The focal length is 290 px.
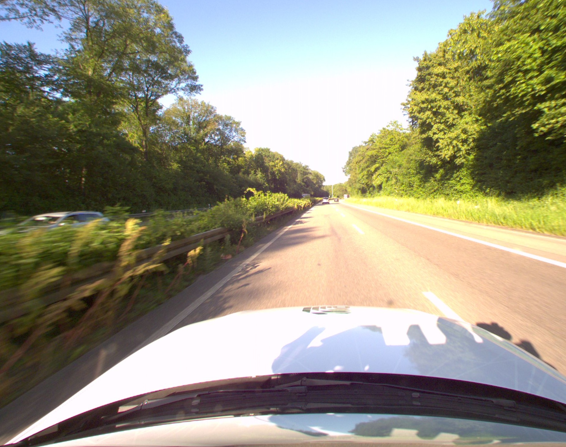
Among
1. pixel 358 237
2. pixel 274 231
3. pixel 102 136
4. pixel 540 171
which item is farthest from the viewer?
pixel 102 136

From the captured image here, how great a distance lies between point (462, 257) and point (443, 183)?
2435 centimetres

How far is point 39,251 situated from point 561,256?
970 cm

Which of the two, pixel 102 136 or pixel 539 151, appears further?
pixel 102 136

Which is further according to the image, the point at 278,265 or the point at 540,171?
the point at 540,171

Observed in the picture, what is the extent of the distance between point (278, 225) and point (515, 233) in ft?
36.5

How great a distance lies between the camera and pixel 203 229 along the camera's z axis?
857cm

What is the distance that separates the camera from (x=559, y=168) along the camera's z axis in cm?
1344

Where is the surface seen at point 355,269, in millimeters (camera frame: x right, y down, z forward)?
(1578, 945, 6097)

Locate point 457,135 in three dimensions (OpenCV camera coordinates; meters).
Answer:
(14.08, -6.94, 21.08)

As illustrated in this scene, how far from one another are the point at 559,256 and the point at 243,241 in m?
8.65

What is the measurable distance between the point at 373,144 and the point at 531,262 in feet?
190

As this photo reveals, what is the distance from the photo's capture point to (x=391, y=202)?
120ft

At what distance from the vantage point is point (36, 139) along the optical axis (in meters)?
23.6

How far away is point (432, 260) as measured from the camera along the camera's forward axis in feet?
21.6

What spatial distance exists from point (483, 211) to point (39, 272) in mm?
18837

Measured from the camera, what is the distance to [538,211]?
37.7ft

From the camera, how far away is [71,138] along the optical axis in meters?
22.2

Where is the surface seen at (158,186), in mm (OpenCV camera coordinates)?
(-14296, -4415, 36182)

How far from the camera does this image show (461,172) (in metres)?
23.1

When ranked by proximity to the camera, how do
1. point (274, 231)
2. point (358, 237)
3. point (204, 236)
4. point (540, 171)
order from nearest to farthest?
1. point (204, 236)
2. point (358, 237)
3. point (274, 231)
4. point (540, 171)

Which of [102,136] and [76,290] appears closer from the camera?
[76,290]

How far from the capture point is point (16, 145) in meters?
19.1
